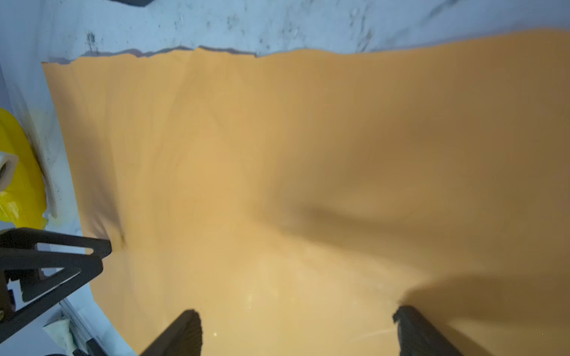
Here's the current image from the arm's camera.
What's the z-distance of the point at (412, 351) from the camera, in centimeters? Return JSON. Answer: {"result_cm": 8.1}
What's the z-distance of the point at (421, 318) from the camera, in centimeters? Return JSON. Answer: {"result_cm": 8.2}
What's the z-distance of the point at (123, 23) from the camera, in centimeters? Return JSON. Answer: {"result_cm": 17.3}
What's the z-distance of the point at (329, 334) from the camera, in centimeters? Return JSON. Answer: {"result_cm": 11.9}
